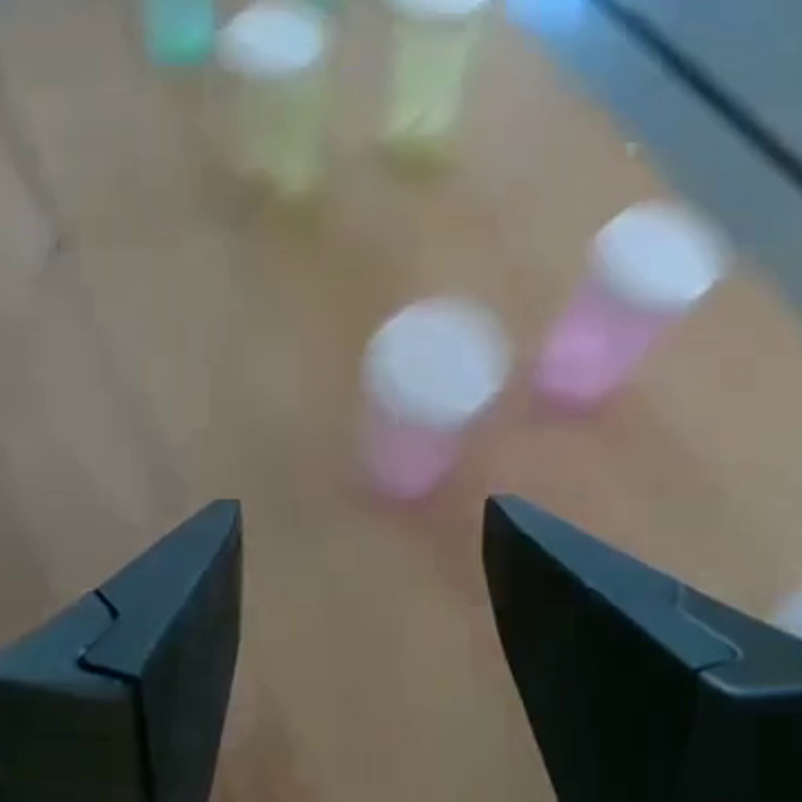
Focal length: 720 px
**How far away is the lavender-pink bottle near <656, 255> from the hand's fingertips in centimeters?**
10.1 centimeters

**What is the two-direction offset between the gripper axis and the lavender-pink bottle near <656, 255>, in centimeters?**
6.8 centimeters right and 3.0 centimeters up

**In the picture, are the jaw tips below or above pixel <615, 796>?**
above

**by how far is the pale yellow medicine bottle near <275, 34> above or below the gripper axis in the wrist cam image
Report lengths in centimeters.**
8.0 centimeters up

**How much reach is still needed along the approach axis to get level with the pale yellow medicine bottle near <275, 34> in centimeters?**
12.0 centimeters

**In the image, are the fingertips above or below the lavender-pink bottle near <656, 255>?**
below

